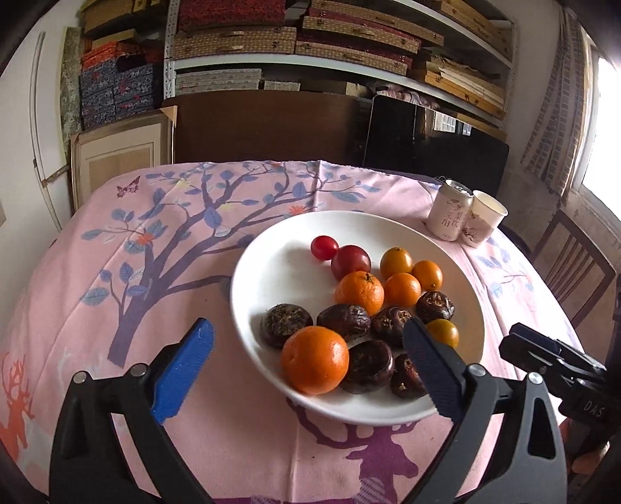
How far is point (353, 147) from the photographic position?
1.017 meters

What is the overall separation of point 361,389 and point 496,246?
1.301 feet

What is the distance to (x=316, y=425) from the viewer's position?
5.69 inches

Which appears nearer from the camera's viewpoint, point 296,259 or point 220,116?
point 296,259

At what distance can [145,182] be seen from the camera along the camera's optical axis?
0.380 metres

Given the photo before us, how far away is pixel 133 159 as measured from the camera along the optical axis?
806 mm

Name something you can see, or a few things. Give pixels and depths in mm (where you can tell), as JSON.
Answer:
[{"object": "largest orange", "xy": [315, 359], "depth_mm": 131}, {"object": "wooden chair", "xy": [574, 268]}, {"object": "paper cup", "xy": [483, 219], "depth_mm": 309}, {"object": "drink can", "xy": [450, 209], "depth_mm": 320}, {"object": "white bowl", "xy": [271, 279], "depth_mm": 237}]

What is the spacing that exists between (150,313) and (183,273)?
60 millimetres

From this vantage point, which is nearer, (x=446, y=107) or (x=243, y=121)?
(x=243, y=121)

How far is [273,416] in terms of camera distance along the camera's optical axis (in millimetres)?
146

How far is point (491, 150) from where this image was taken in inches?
37.86

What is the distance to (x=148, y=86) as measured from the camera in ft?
2.389

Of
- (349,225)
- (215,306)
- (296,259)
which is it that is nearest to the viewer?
(215,306)

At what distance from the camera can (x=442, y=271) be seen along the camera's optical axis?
260mm

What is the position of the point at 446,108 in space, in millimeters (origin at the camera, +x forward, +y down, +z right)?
(982, -819, 774)

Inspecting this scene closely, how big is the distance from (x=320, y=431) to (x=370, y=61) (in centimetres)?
121.4

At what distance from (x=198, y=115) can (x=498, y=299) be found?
3.805 ft

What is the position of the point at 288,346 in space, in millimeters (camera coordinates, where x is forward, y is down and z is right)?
(141, 57, -12)
